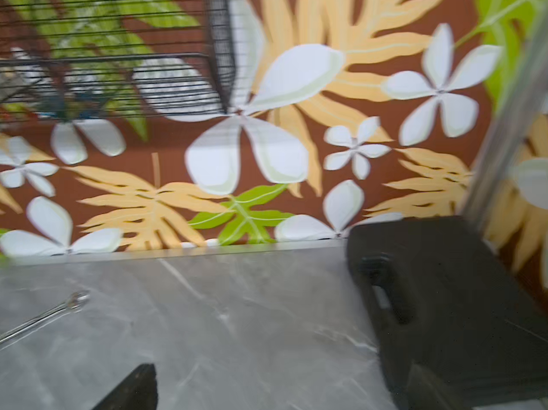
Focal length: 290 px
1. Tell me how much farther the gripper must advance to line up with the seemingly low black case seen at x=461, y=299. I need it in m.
0.208 m
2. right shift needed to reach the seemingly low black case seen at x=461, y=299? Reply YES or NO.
YES
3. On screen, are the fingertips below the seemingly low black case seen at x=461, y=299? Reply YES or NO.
YES
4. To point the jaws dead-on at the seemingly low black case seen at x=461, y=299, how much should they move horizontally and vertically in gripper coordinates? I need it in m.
right 0.213 m, down 0.150 m
